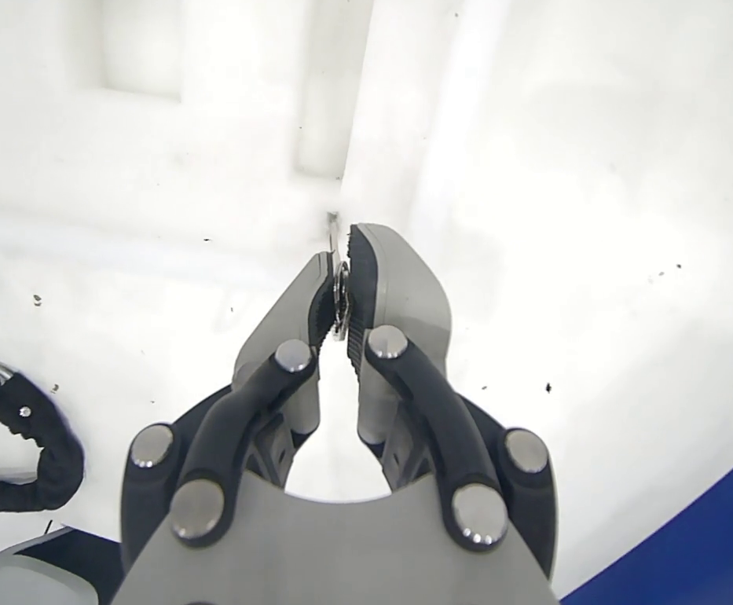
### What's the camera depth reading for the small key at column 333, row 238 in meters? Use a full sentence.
The estimated depth of the small key at column 333, row 238 from the camera is 0.176 m.

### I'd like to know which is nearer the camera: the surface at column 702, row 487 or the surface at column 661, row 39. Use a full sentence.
Of the surface at column 702, row 487 and the surface at column 661, row 39, the camera is closer to the surface at column 661, row 39.

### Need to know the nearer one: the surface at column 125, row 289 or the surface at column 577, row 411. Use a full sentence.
Between the surface at column 577, row 411 and the surface at column 125, row 289, the nearer to the camera turns out to be the surface at column 125, row 289.

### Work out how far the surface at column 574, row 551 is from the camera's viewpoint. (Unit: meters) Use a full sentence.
Looking through the camera, the surface at column 574, row 551 is about 0.376 m away.

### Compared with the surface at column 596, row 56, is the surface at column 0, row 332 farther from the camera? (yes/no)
Yes

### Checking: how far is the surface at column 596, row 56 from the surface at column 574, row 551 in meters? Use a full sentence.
The surface at column 574, row 551 lies at a distance from the surface at column 596, row 56 of about 0.421 m.

